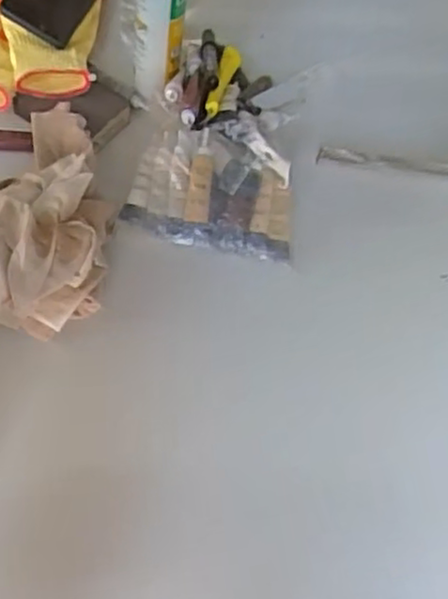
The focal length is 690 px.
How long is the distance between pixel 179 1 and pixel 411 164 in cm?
29.4

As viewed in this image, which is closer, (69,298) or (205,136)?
(69,298)

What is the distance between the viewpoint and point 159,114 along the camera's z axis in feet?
2.317

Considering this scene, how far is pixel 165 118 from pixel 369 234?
0.235 metres

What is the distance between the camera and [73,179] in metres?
0.637

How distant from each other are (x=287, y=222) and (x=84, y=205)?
0.193m

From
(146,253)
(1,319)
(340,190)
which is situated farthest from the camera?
(340,190)

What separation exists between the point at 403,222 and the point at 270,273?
16.1 cm

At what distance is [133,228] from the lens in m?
0.652

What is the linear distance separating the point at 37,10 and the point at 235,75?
0.236 metres

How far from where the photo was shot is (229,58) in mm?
760

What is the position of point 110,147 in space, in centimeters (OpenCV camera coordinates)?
(-11.7, -15.5, 71.2)

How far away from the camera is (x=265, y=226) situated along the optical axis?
662 millimetres

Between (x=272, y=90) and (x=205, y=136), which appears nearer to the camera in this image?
(x=205, y=136)

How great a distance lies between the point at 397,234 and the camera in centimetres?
71.0

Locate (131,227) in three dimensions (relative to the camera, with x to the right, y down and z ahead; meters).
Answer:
(-0.087, -0.068, 0.653)

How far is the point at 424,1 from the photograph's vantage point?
0.942 m

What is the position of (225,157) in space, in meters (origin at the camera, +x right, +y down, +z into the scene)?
(0.001, -0.135, 0.668)

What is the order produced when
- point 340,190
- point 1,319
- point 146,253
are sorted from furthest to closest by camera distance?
point 340,190
point 146,253
point 1,319

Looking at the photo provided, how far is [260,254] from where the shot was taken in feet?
2.163

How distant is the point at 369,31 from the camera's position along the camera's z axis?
90.0 cm

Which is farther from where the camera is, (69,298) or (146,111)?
(146,111)

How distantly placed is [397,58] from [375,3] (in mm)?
99
